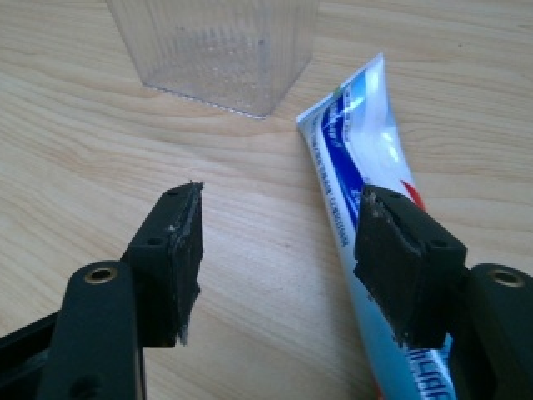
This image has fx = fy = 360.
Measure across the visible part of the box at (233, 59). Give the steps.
Physical size ~ 11.7 cm
Edges: (132, 59), (310, 59)
Size in pixels = 310 - 132 = 178 px
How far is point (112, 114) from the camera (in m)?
0.237
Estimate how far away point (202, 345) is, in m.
0.146
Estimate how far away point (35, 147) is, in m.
0.224
